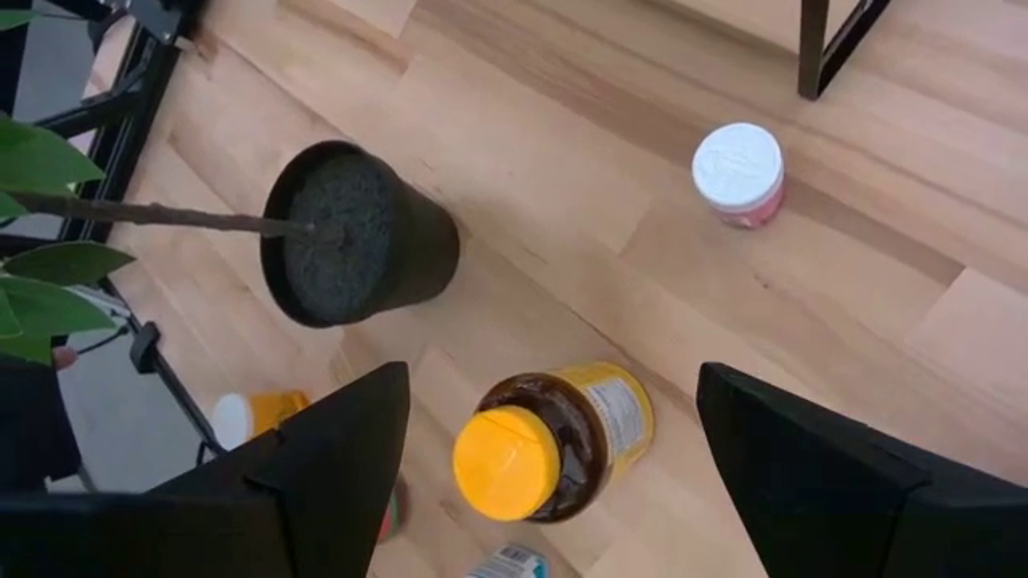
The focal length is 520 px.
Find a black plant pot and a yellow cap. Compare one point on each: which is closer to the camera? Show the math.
Black plant pot: at (373, 270), depth: about 32.9 cm
Yellow cap: at (505, 450), depth: about 22.0 cm
Comparison: 22.0 < 32.9
Closer to the camera: yellow cap
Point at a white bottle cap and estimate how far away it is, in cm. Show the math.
Location: (736, 161)
Edge pixels: (708, 136), (768, 196)
Size in pixels = sqrt((768 - 708)^2 + (196 - 136)^2) = 85 px
Actual size: about 3.9 cm
Depth = focal length * actual size / size in pixels = 520 * 3.9 / 85 = 23.9 cm
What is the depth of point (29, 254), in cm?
16.0
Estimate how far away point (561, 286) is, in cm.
36.0
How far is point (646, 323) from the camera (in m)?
0.331
